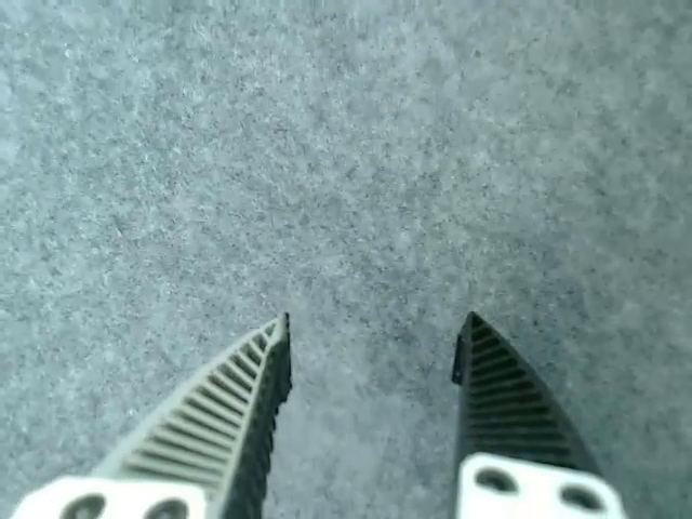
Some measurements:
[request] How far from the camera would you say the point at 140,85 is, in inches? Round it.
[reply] Around 7 inches.
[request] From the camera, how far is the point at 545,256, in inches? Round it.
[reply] Around 7 inches.
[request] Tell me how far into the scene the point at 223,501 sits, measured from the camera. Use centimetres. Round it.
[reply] Around 7 centimetres.
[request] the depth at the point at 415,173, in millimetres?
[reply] Around 173 millimetres.
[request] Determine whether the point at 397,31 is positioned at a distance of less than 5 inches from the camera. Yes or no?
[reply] No.
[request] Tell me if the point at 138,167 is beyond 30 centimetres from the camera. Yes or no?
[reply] No.
